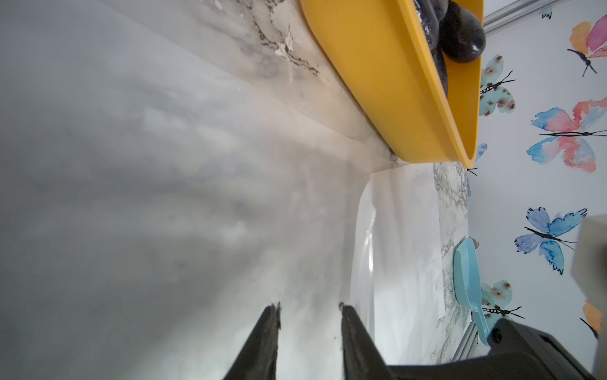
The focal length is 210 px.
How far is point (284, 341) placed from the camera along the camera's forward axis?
0.138 metres

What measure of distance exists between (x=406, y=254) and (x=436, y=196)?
16.1 cm

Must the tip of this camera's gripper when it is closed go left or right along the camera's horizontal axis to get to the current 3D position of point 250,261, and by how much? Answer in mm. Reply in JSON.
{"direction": "left", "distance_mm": 32}

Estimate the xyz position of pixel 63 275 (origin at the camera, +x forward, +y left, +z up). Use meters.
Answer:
(0.073, 0.084, -0.026)

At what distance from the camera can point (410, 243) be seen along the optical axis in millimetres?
284

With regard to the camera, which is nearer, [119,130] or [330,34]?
[119,130]

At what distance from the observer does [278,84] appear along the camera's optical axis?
13.9 cm

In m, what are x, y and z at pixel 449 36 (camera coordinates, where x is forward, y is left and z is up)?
(0.269, -0.181, 0.187)

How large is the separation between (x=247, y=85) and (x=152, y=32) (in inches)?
1.80

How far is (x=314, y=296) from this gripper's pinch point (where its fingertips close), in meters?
0.065

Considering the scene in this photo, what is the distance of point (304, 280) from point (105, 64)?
0.479 ft

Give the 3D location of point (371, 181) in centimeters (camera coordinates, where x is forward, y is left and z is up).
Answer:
(21.8, -6.7, 1.2)

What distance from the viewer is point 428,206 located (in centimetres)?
34.3

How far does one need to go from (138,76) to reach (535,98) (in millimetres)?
793

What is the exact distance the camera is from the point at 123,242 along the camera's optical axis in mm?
84

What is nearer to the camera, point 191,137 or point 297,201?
point 191,137

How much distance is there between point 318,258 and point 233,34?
14.4 cm

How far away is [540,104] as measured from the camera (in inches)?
20.47

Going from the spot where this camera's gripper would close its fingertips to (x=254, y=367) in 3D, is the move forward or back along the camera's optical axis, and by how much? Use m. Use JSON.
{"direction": "back", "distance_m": 0.029}

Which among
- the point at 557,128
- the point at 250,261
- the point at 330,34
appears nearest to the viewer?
the point at 250,261

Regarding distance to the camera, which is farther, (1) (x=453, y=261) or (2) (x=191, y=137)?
(1) (x=453, y=261)

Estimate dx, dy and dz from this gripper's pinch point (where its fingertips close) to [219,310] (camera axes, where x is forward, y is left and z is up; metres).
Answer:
(0.015, 0.045, -0.006)

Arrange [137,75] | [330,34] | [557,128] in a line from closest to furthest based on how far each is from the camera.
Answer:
[137,75] < [330,34] < [557,128]

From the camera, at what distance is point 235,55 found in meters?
0.119

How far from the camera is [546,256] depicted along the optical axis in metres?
0.511

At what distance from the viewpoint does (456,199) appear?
487 mm

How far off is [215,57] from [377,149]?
0.576 ft
